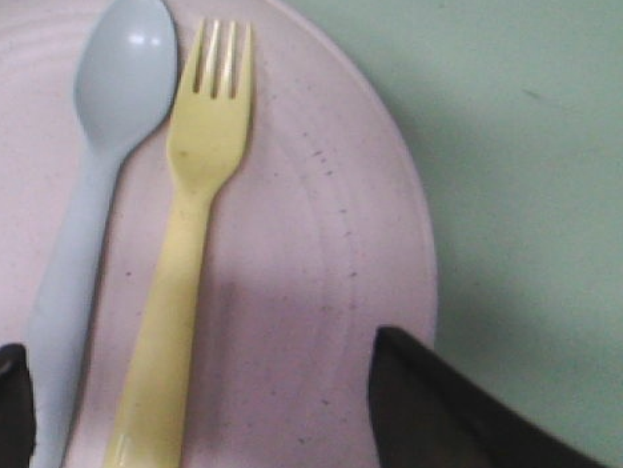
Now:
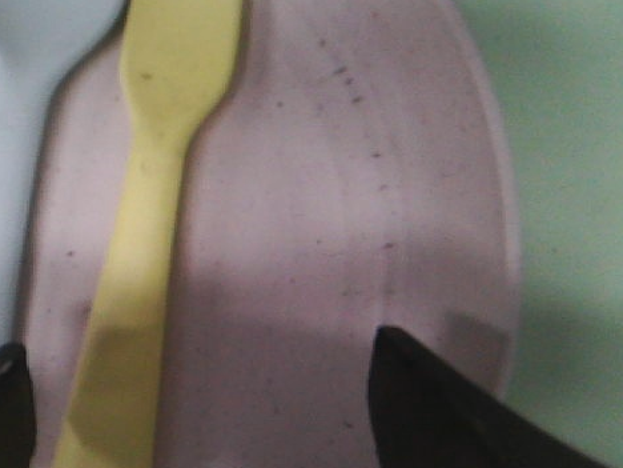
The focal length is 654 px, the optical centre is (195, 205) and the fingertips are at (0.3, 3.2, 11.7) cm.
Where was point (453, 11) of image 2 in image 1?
[388, 116]
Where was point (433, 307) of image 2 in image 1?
[383, 317]
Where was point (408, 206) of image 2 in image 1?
[365, 246]
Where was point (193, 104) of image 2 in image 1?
[216, 173]
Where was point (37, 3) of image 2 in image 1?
[112, 104]
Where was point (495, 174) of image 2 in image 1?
[420, 223]
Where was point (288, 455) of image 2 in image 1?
[281, 423]
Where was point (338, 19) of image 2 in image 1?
[315, 119]
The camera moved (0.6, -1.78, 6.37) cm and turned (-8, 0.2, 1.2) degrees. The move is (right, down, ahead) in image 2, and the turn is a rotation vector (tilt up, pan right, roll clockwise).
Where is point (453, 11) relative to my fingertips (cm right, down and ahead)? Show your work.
Same point in image 1: (388, 116)
Lens distortion: small
Without the rotation = (388, 116) rotated by (8, -0.2, -1.2) degrees = (388, 17)
Shift in x = 388 − 453 = -65 px
Pixels from centre = 388 − 195 = 193 px
Depth = (focal length × move right − pixels from centre × move ahead) / shift = (654 × 0.6 − 193 × 6.37) / (-65) = (392.4 − 1229.41) / (-65) = -837.01 / (-65) = 12.9 cm
Right of the camera = (x − centre x) × depth / focal length = (453 − 195) × 12.9 / 654 = 5.1 cm
Down from the camera = (y − centre y) × depth / focal length = (11 − 205) × 12.9 / 654 = -3.8 cm
From the fingertips = (right, down, depth) − fingertips = (5.1, -3.8, 12.9) − (0.3, 3.2, 11.7) = (4.8, -7.0, 1.2) cm
Between the fingers? no
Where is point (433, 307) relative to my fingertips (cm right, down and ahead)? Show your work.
Same point in image 1: (383, 317)
Lens distortion: small
Without the rotation = (383, 317) rotated by (8, -0.2, -1.2) degrees = (379, 221)
Shift in y = 221 − 307 = -86 px
Pixels from centre = 221 − 205 = 16 px
Depth = (focal length × move down − pixels from centre × move ahead) / shift = (654 × (-1.78) − 16 × 6.37) / (-86) = (-1164.12 − 101.92) / (-86) = -1266.04 / (-86) = 14.7 cm
Right of the camera = (x − centre x) × depth / focal length = (433 − 195) × 14.7 / 654 = 5.3 cm
Down from the camera = (y − centre y) × depth / focal length = (307 − 205) × 14.7 / 654 = 2.3 cm
From the fingertips = (right, down, depth) − fingertips = (5.3, 2.3, 14.7) − (0.3, 3.2, 11.7) = (5.0, -0.9, 3.0) cm
Between the fingers? no
